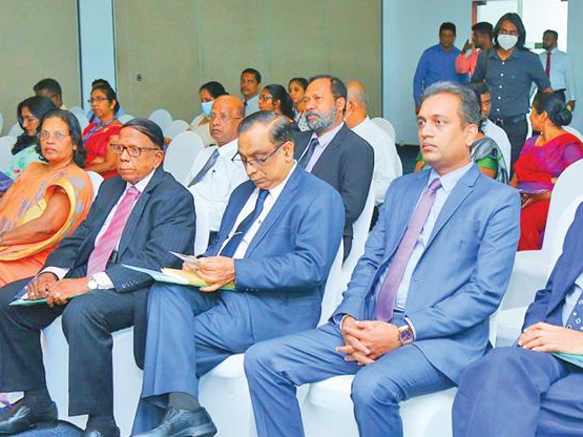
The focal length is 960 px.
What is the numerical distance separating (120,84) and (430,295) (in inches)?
328

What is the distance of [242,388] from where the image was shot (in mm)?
3121

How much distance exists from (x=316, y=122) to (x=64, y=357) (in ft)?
5.23

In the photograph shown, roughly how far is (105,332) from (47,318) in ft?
1.32

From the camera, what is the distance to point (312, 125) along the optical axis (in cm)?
447

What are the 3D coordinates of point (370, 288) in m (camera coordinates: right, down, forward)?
(0.24, 0.21, 2.94)

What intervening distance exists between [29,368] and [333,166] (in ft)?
4.98

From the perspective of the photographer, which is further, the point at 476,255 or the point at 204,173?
the point at 204,173

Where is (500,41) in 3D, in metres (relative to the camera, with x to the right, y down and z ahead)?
(1.47, -1.24, 6.71)

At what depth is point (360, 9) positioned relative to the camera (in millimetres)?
13641

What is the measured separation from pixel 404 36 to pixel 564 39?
2.50 m

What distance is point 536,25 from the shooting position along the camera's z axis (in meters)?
12.8

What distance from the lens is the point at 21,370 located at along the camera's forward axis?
12.2 ft

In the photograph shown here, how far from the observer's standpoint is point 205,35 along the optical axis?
11.5 m

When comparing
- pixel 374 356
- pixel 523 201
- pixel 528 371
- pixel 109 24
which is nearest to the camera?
pixel 528 371

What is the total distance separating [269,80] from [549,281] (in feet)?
32.5

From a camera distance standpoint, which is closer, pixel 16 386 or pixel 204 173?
pixel 16 386

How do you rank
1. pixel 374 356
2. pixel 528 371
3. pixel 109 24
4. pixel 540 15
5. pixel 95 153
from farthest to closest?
pixel 540 15 → pixel 109 24 → pixel 95 153 → pixel 374 356 → pixel 528 371

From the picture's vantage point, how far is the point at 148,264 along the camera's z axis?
3487mm

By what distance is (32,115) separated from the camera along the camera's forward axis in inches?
224

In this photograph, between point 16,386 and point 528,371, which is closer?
point 528,371

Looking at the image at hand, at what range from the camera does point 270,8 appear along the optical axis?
12.2 m

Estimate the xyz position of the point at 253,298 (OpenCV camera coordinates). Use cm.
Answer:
(-13, 27, 325)
